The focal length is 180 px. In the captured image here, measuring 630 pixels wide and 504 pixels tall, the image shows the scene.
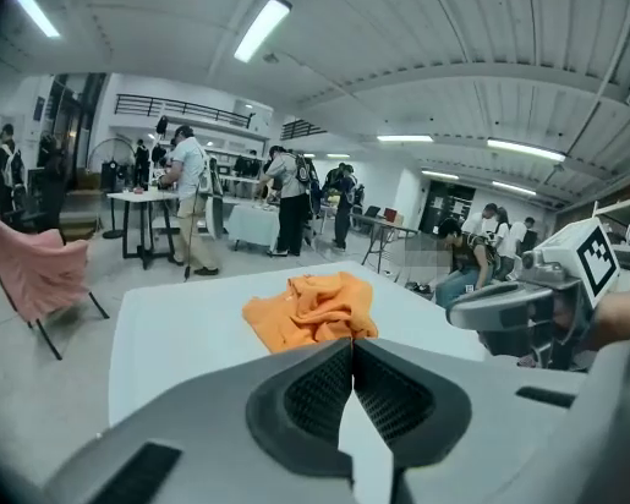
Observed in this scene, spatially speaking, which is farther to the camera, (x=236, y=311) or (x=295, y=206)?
(x=295, y=206)

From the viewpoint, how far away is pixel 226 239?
2963 millimetres

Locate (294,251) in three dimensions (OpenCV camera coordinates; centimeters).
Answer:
(-32.5, -1.0, 289.2)

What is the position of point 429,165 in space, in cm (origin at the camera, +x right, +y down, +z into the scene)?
(337.2, -262.8, 452.8)

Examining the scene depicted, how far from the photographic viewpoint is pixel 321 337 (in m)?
0.30

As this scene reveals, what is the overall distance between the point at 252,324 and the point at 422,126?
4.34 meters

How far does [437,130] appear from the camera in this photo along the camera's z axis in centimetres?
278.3

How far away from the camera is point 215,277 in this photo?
1924 mm

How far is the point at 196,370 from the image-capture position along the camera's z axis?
242 mm

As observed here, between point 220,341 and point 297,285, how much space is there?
0.24 meters

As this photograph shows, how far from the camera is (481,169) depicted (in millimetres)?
3526

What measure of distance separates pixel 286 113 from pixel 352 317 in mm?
4409

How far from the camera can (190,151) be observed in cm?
146.7

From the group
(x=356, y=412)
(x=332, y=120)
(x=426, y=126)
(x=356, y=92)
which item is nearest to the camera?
(x=356, y=412)

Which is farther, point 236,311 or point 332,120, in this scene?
point 332,120

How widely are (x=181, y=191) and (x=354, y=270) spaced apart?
1812 mm

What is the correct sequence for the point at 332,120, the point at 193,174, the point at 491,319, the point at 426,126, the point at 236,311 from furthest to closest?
the point at 332,120 → the point at 426,126 → the point at 193,174 → the point at 236,311 → the point at 491,319

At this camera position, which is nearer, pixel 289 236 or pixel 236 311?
pixel 236 311

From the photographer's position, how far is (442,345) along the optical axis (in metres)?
0.36

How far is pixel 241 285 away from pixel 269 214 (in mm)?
2090

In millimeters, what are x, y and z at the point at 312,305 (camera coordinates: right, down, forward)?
(-6, 108, 371)

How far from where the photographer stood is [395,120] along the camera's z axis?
3.03 meters

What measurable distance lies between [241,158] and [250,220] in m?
1.28
